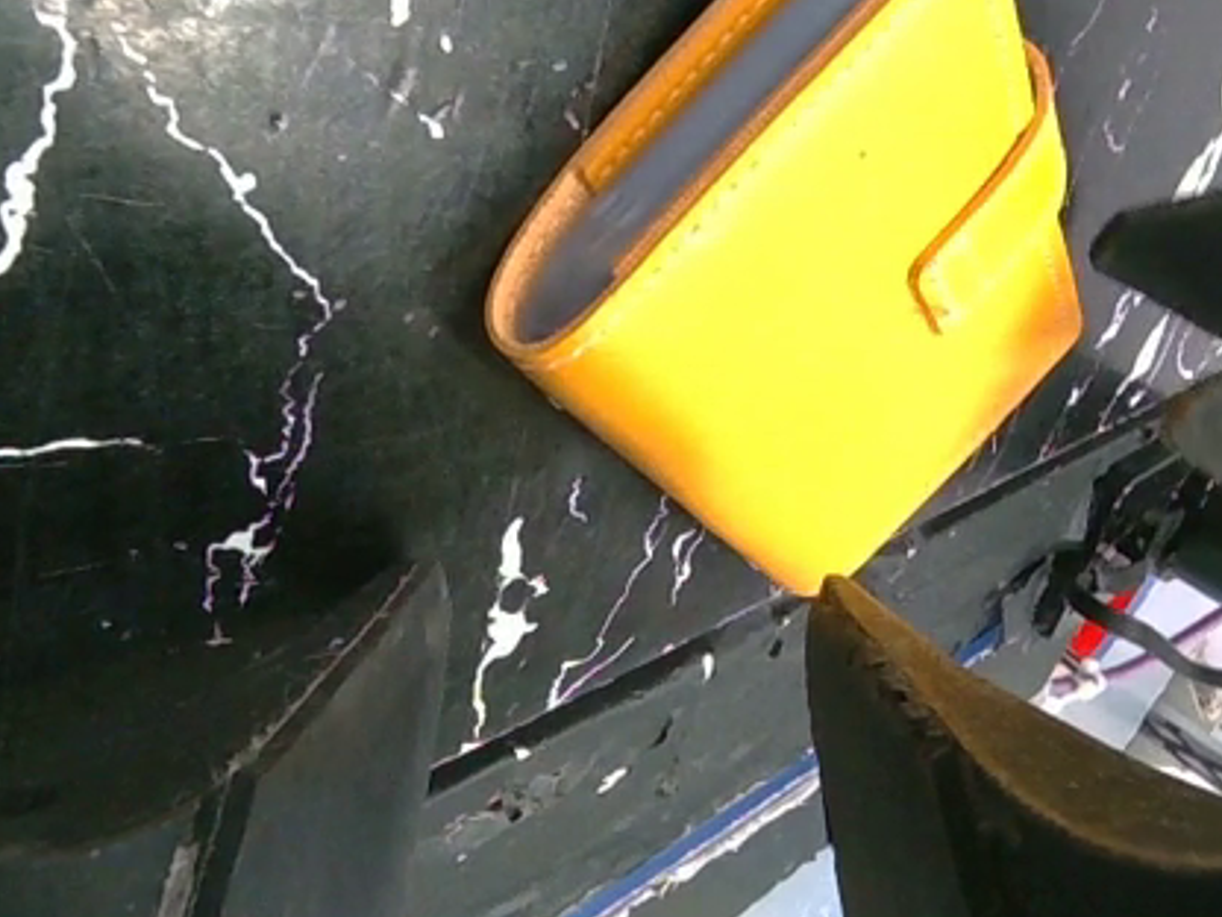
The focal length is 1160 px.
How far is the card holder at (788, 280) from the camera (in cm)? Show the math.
True size ≈ 7.1 cm
Edge pixels: (627, 457), (1020, 41)
Size in pixels = √((1020 - 627)² + (457 - 41)²) = 572 px
Distance from the camera = focal length × true size / size in pixels = 1160 × 7.1 / 572 = 14.4 cm
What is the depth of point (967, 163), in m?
0.15
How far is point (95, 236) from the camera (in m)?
0.10
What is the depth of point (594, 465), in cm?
16.8
